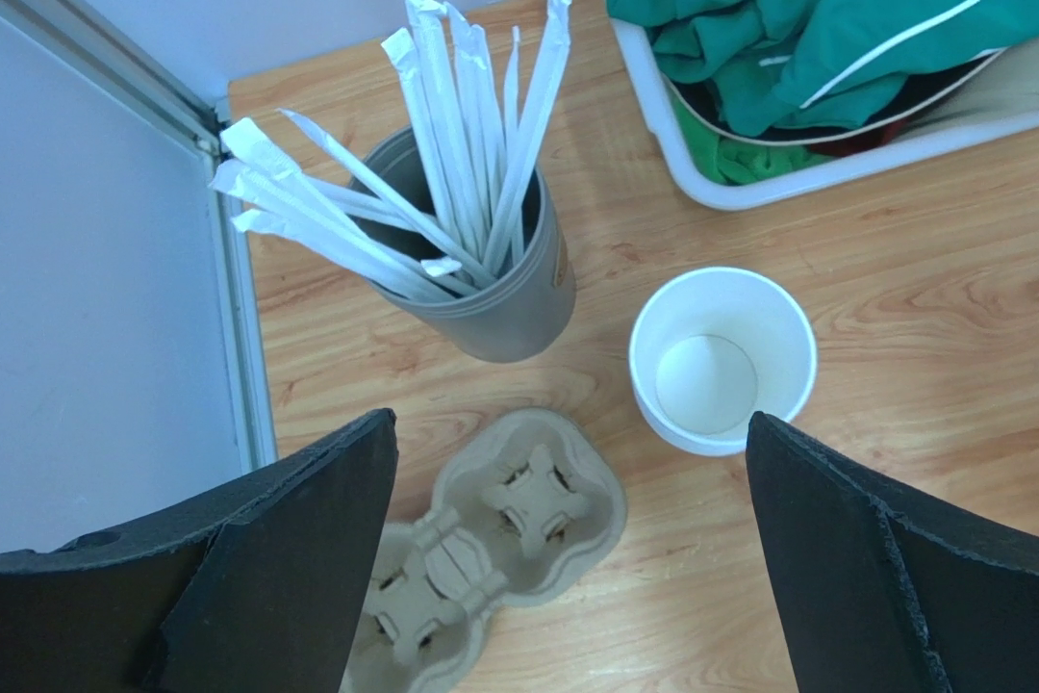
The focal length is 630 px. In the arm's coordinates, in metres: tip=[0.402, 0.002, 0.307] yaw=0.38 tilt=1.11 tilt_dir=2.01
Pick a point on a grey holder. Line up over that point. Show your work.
Grey holder: pixel (519, 527)
Going straight down, the gripper lands at: (625, 478)
Offset right in the picture ≈ -0.069 m
Offset up in the picture ≈ -0.034 m
Picture right, in the arm's axes = (cos(yaw), sin(yaw)) = (cos(0.38), sin(0.38)) = (0.929, 0.371)
Picture up, in the arm's axes = (-sin(yaw), cos(yaw)) = (-0.371, 0.929)
Move = offset right × picture right + offset up × picture up = -0.069 × (0.929, 0.371) + (-0.034) × (-0.371, 0.929) = (-0.051, -0.057) m
Goal = tip + move = (0.402, 0.002) + (-0.051, -0.057) = (0.351, -0.055) m
Distance to move = √((-0.051)² + (-0.057)²) = 0.076 m
Already lined up (within 0.02 m)? 0.076 ≥ 0.02, so no
